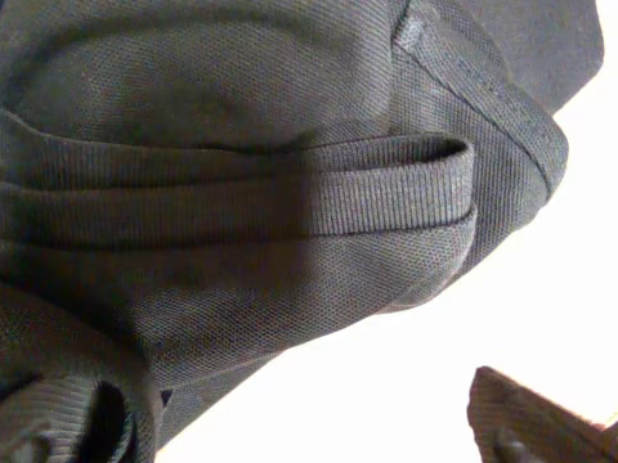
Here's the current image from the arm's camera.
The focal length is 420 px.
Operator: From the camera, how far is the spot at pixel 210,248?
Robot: 9.5 cm
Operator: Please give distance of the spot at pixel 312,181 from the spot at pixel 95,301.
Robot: 5.6 cm
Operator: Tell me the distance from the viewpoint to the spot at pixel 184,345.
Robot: 9.7 cm
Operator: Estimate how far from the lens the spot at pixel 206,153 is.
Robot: 9.2 cm
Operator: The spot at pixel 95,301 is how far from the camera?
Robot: 9.1 cm
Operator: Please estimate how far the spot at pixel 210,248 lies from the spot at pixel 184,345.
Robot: 2.4 cm
